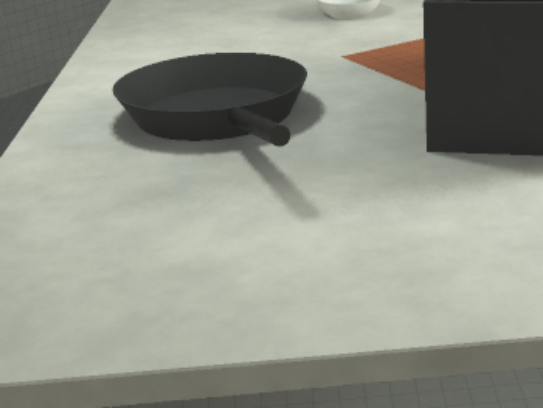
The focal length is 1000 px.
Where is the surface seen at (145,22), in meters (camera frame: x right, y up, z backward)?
(-0.214, 0.311, -1.748)

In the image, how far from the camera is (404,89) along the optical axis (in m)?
1.320

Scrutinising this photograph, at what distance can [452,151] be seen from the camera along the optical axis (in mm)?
1101

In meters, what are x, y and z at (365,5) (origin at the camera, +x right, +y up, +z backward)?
(0.154, 0.328, -1.640)

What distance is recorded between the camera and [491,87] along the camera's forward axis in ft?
3.466

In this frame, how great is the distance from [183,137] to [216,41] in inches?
17.48

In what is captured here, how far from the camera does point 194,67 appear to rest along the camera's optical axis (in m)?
1.371

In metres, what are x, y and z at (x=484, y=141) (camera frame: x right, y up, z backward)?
(0.234, 0.069, -1.085)

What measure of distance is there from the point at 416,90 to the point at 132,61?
45.9 cm

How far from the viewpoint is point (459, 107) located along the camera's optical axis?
1077 millimetres

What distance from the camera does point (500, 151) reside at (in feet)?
3.556

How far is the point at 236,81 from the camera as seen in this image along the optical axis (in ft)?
4.485

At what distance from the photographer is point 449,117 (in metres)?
1.085

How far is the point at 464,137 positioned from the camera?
108.9 cm
